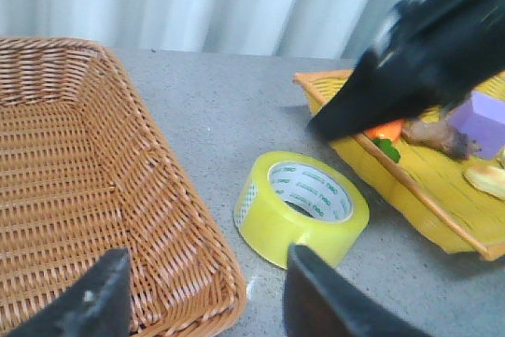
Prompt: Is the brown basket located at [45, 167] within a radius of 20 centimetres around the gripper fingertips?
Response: no

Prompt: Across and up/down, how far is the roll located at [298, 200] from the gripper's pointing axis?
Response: right by 9.6 centimetres / down by 11.7 centimetres

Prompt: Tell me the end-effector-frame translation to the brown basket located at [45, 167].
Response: left by 13.2 centimetres / down by 6.3 centimetres / forward by 27.0 centimetres

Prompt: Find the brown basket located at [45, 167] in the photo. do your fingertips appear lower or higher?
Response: lower

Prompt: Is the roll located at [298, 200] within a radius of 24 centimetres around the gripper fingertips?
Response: no

